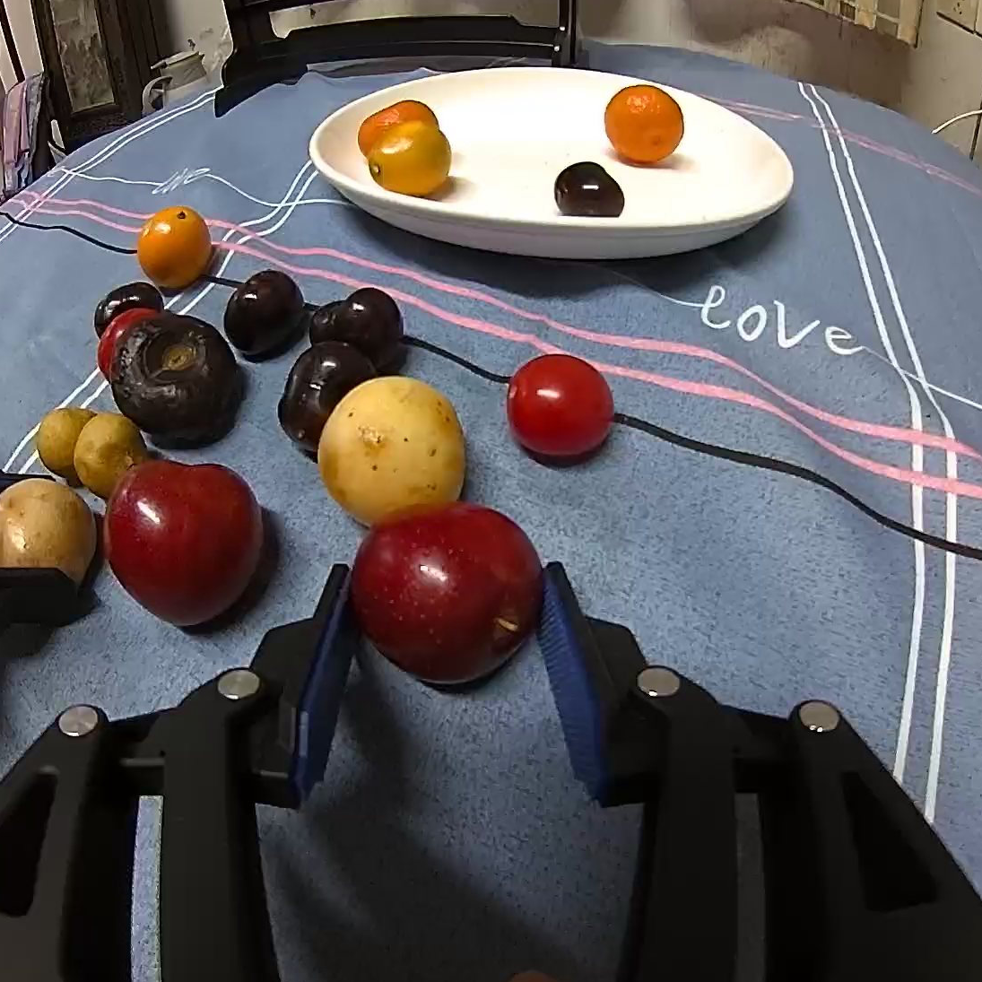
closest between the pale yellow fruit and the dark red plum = the dark red plum
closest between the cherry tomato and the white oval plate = the cherry tomato
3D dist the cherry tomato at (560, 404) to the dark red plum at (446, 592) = 6.4 cm
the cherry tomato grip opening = 2.9 cm
